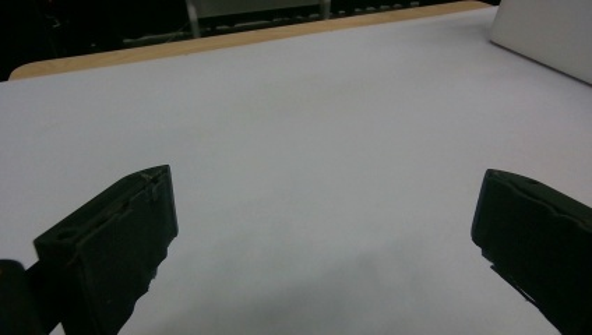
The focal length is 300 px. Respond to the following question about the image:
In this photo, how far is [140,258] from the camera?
0.073 m

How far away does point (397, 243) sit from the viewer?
0.181m

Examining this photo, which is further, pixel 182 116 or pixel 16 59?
pixel 16 59

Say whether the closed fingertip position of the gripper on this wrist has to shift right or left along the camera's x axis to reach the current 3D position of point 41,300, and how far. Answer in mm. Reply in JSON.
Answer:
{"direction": "left", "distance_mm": 56}

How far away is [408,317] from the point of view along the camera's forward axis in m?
0.150

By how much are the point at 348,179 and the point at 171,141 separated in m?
0.144

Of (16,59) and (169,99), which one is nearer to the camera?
(169,99)

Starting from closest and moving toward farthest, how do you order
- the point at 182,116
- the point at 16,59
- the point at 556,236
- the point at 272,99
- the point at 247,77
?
1. the point at 556,236
2. the point at 182,116
3. the point at 272,99
4. the point at 247,77
5. the point at 16,59

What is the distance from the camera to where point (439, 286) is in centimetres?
16.2

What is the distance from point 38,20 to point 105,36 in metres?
0.879

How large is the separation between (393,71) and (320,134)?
0.478 feet

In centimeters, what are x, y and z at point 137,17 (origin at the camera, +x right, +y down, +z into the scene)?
(-98.9, -94.0, 187.7)

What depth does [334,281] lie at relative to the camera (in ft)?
0.536

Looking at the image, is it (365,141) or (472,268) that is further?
(365,141)

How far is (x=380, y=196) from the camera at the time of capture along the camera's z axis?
207 mm

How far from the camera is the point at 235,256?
172 millimetres

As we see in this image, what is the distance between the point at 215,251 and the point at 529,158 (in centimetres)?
24.7

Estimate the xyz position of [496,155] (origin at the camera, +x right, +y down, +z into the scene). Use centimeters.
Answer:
(15.9, -1.0, 24.0)

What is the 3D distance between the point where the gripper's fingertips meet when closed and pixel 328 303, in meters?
0.074

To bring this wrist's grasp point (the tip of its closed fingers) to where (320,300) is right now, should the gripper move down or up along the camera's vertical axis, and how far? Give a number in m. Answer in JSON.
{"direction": "down", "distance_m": 0.061}

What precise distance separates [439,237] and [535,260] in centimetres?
12.1

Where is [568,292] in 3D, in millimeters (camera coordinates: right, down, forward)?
(56, 26, 62)

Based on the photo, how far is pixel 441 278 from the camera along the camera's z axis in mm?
165

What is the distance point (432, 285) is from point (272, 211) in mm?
101

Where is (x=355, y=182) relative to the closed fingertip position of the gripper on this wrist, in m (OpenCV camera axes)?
(0.033, 0.003, 0.103)

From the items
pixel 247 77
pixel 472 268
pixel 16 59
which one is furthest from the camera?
pixel 16 59

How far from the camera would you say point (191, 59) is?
35.5cm
